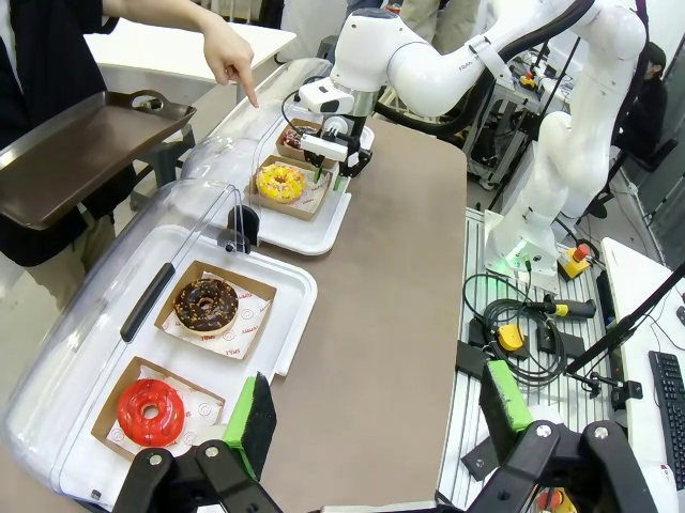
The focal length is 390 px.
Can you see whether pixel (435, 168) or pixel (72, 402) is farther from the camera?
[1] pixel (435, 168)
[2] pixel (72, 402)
1
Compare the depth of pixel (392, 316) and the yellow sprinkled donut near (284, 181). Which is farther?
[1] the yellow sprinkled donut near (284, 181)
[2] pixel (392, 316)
1
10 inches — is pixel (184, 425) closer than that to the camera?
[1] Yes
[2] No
2
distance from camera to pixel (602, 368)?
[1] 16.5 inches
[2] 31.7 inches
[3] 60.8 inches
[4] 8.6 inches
2
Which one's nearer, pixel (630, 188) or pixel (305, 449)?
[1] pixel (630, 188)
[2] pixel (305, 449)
2
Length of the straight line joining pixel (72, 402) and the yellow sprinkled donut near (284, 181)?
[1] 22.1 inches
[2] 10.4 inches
1
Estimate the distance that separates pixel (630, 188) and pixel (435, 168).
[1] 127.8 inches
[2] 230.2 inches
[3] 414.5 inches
1
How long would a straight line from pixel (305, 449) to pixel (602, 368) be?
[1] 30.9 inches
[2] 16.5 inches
1
